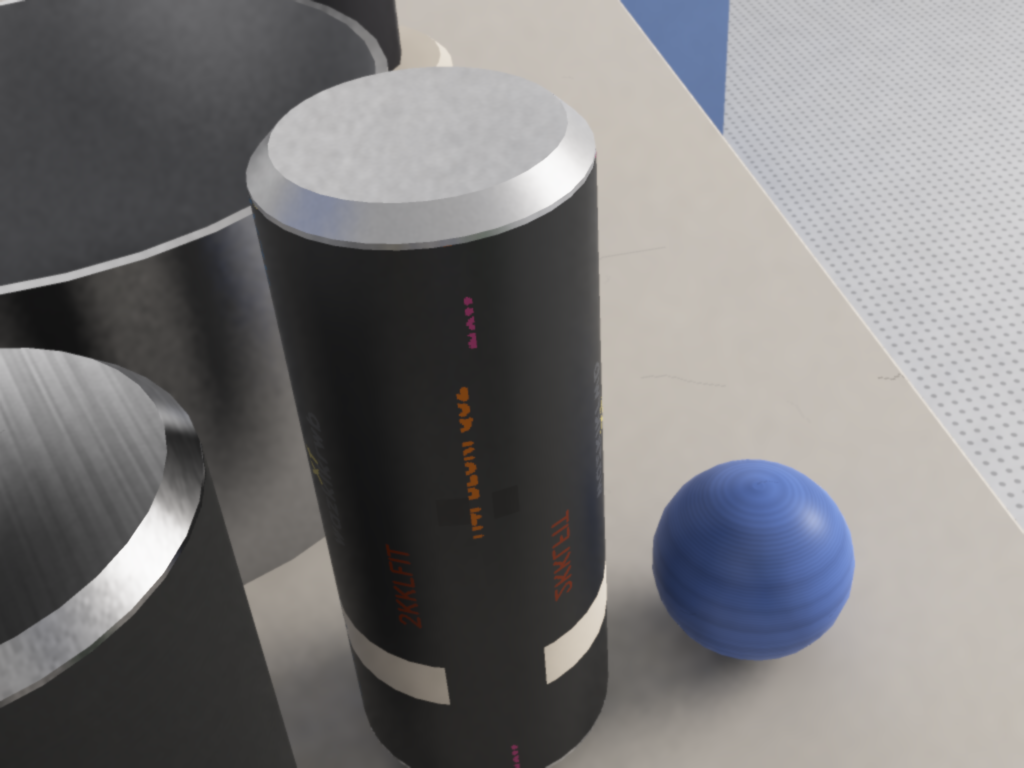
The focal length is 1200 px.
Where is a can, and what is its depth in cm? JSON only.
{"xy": [450, 399], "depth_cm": 17.8}
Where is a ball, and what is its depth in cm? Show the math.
Pixel: (753, 560)
Endpoints: (708, 470), (798, 651)
Size in pixels = √((798 − 708)² + (651 − 470)²) = 202 px
Actual size ≈ 4.1 cm
Depth = focal length × actual size / size in pixels = 1200 × 4.1 / 202 = 24.4 cm
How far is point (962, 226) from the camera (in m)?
2.096
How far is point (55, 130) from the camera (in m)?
0.374
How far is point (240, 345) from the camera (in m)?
0.255
